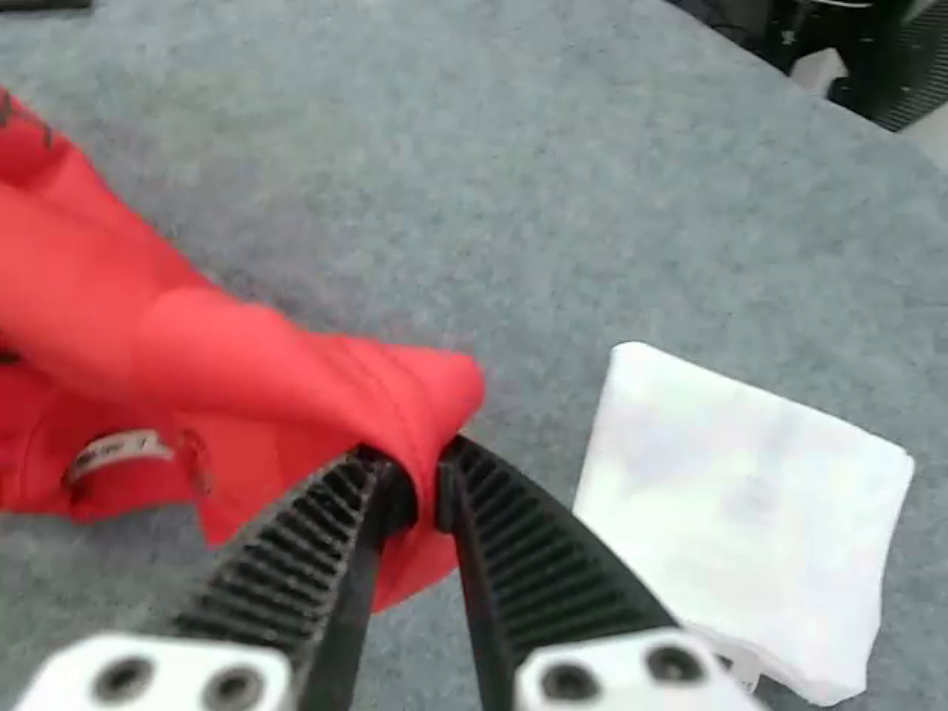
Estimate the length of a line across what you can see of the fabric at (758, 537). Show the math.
Physical size ≈ 17.1 cm
Endpoints: (582, 470), (880, 584)
Size in pixels = √((880 - 582)² + (584 - 470)²) = 319 px
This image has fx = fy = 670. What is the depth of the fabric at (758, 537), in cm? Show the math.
Depth = focal length × physical size / size in pixels = 670 × 17.1 / 319 = 35.9 cm
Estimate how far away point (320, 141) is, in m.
0.365
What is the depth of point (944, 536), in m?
0.382
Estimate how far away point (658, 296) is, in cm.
38.2
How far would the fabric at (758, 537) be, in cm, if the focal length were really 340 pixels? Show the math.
Depth = focal length × physical size / size in pixels = 340 × 17.1 / 319 = 18.2 cm
